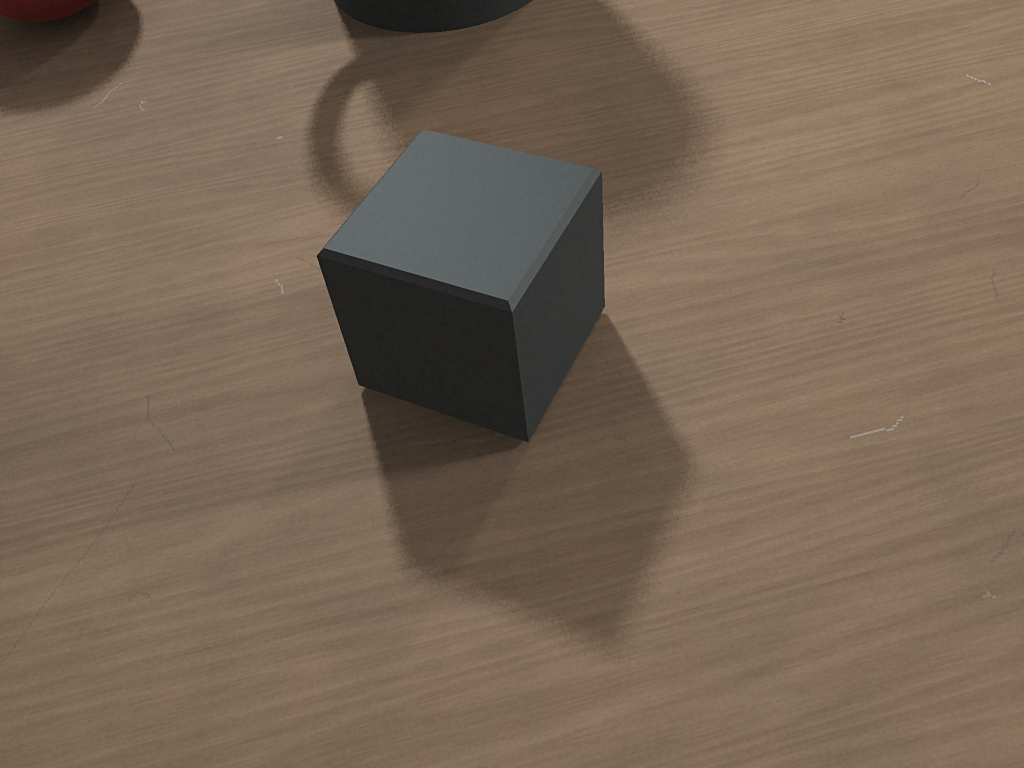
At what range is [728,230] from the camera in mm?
278

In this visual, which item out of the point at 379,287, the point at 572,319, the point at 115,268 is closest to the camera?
the point at 379,287

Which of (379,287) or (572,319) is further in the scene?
(572,319)

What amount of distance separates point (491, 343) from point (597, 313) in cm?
5.3

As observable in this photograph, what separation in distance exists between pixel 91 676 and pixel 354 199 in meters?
0.16

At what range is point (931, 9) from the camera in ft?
1.11

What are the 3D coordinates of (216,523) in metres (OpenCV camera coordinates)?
(-0.069, 0.033, 0.230)

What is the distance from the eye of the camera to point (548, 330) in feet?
0.74

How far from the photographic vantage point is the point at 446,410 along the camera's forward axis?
0.792 ft

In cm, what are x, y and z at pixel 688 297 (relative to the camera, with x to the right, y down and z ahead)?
(4.7, -2.3, 26.3)

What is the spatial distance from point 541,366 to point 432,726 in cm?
8.2

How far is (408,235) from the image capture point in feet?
0.71

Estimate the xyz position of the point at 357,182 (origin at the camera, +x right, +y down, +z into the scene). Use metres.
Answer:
(-0.048, -0.062, 0.306)

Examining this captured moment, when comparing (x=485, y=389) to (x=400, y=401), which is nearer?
(x=485, y=389)

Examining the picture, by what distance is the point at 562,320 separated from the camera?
232mm

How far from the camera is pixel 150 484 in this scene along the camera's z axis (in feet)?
0.79

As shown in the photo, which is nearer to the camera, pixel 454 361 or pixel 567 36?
pixel 454 361

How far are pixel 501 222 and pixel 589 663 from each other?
95 millimetres

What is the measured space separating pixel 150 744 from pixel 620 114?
0.739 feet

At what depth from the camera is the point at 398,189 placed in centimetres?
22.7

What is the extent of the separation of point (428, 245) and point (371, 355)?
3.7 cm

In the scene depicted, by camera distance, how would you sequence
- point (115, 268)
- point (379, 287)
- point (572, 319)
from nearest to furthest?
point (379, 287) → point (572, 319) → point (115, 268)

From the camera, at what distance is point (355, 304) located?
0.737 ft
